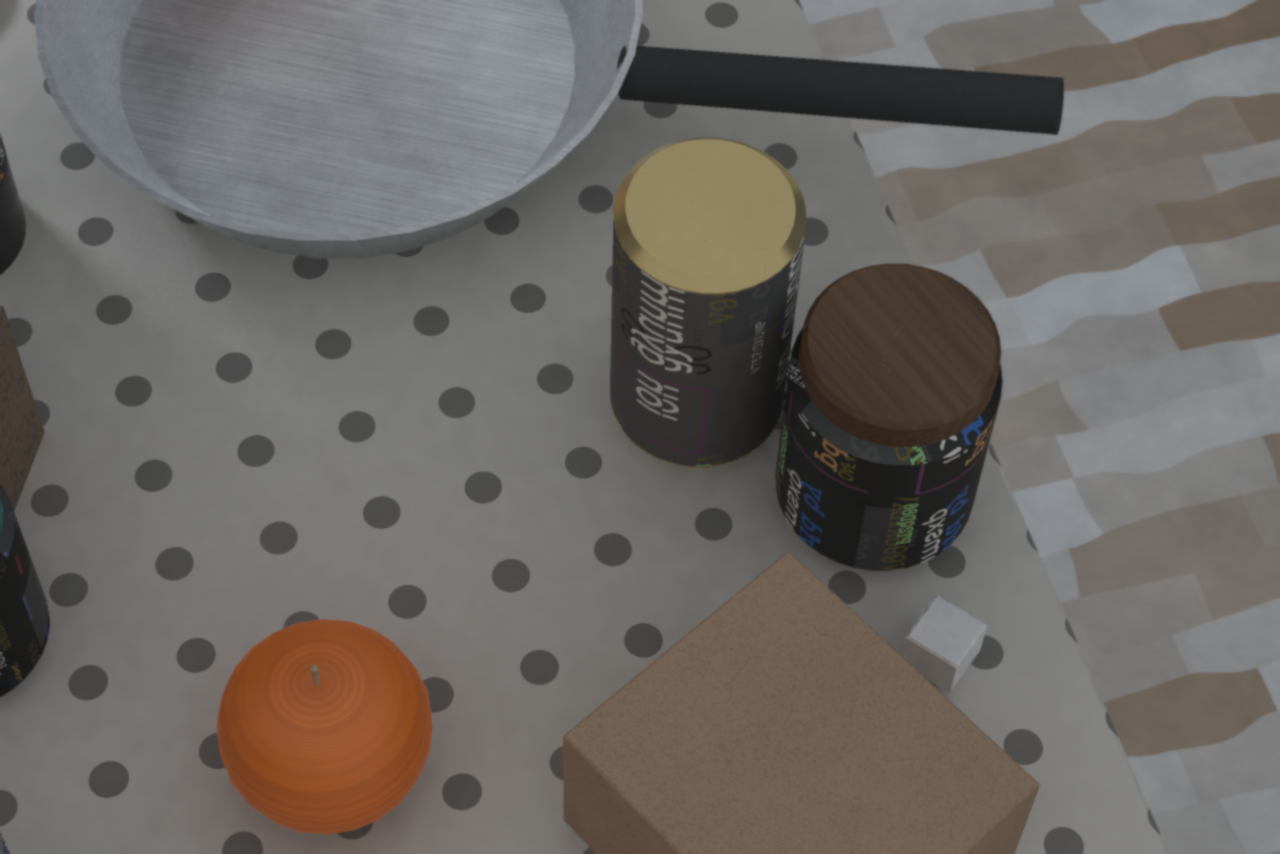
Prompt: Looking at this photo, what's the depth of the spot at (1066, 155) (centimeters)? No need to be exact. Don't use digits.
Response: Two hundred three centimetres

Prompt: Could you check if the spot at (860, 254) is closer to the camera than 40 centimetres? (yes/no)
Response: No

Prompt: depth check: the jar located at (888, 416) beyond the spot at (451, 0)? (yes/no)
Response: No

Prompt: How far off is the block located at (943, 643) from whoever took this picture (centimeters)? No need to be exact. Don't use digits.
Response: Ninety-two centimetres

